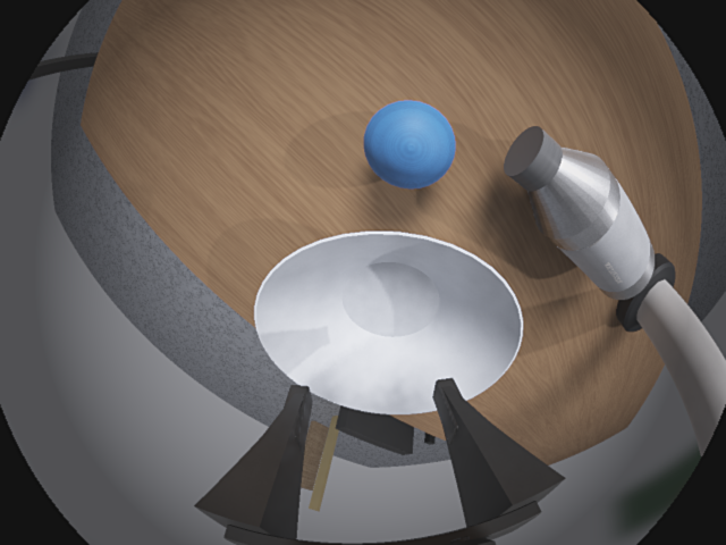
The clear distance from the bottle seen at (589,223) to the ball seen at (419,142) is 3 cm.
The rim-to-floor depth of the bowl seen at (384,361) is 5 cm.
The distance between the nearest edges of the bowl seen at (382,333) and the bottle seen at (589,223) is 4 cm.
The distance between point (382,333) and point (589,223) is 17 cm.
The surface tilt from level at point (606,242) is 15°.
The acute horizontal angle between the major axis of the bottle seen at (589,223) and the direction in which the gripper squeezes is 24°.
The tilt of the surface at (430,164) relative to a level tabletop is 30°.
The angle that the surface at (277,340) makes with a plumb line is 37°.
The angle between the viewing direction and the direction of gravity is 35°.
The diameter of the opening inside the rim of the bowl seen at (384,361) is 16 cm.
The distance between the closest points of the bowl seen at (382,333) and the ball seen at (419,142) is 2 cm.
